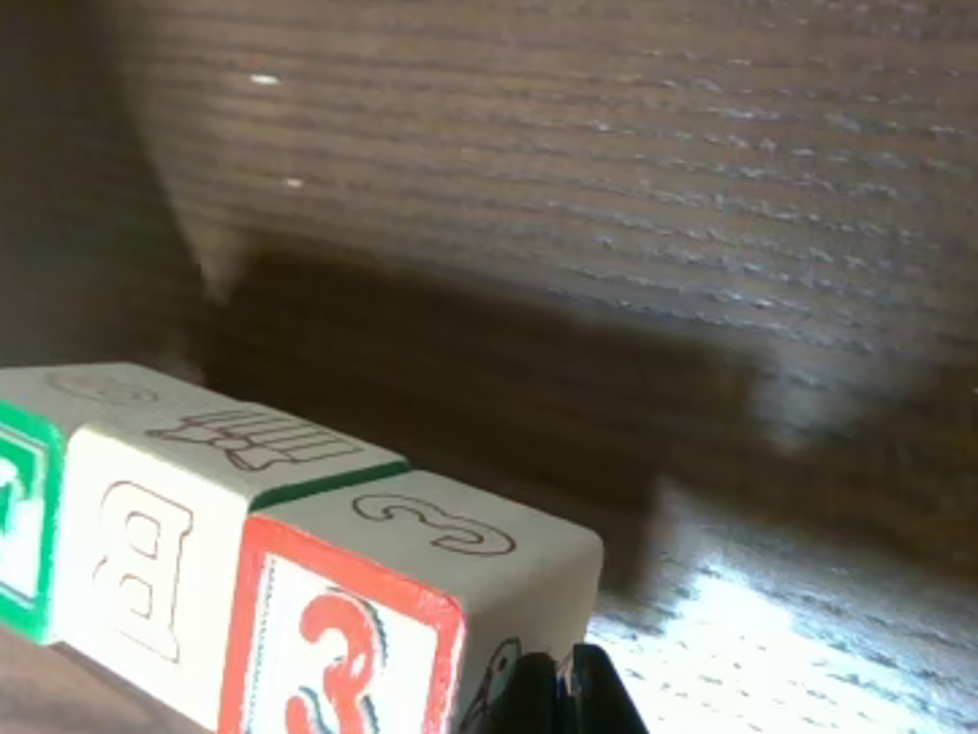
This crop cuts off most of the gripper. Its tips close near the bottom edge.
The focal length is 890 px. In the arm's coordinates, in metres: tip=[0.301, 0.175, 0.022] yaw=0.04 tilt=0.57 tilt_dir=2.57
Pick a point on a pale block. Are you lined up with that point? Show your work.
Pale block: pixel (419, 580)
Where the gripper would land: (651, 626)
Error right in the picture ≈ -0.006 m
Error up in the picture ≈ 0.018 m
Picture right, in the arm's axes = (cos(yaw), sin(yaw)) = (cos(0.04), sin(0.04)) = (0.999, 0.040)
Picture up, in the arm's axes = (-sin(yaw), cos(yaw)) = (-0.040, 0.999)
Move = error right × picture right + error up × picture up = -0.006 × (0.999, 0.040) + 0.018 × (-0.040, 0.999) = (-0.007, 0.018) m
Target = tip + move = (0.301, 0.175) + (-0.007, 0.018) = (0.294, 0.193) m
Length of the move = √((-0.007)² + 0.018²) = 0.019 m
Lined up (within 0.02 m)? 0.019 < 0.02, so yes
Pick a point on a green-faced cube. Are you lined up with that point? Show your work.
Green-faced cube: pixel (9, 414)
Where the gripper would land: (651, 626)
Error right in the picture ≈ -0.071 m
Error up in the picture ≈ 0.030 m
Picture right, in the arm's axes = (cos(yaw), sin(yaw)) = (cos(0.04), sin(0.04)) = (0.999, 0.040)
Picture up, in the arm's axes = (-sin(yaw), cos(yaw)) = (-0.040, 0.999)
Move = error right × picture right + error up × picture up = -0.071 × (0.999, 0.040) + 0.030 × (-0.040, 0.999) = (-0.072, 0.027) m
Target = tip + move = (0.301, 0.175) + (-0.072, 0.027) = (0.229, 0.202) m
Length of the move = √((-0.072)² + 0.027²) = 0.077 m
Lined up (within 0.02 m)? 0.077 ≥ 0.02, so no
